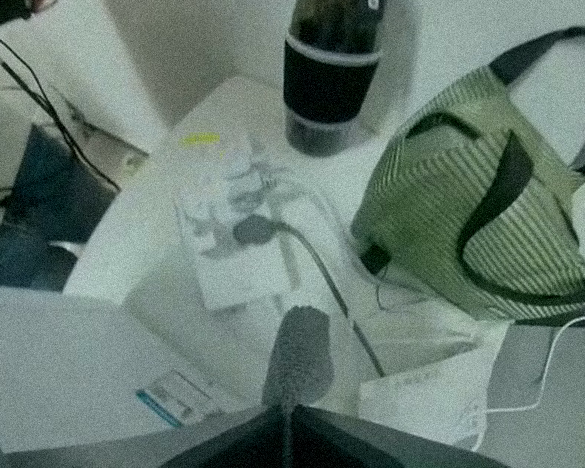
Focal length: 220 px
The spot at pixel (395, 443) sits 0.053 m from the camera.
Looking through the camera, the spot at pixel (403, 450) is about 0.049 m away.
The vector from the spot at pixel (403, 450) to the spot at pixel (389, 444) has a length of 0.005 m.
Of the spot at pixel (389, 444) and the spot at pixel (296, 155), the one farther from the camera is the spot at pixel (296, 155).
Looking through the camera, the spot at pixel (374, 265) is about 0.276 m away.
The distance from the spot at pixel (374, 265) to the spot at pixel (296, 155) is 0.182 m.
